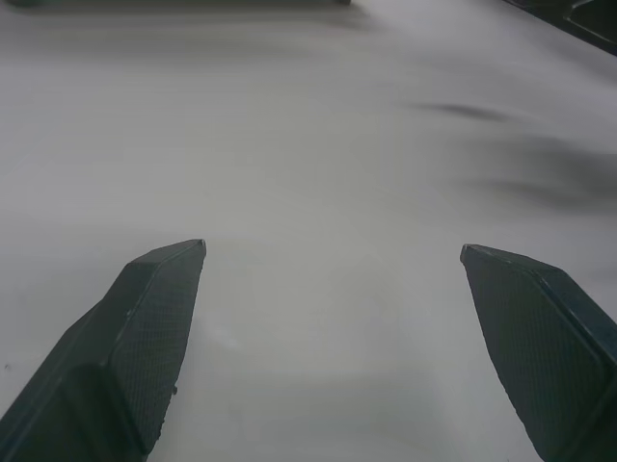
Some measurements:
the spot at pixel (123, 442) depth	6.3 centimetres.
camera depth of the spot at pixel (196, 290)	9.1 centimetres.
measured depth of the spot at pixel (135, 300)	6.5 centimetres.
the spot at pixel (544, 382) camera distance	6.8 centimetres.
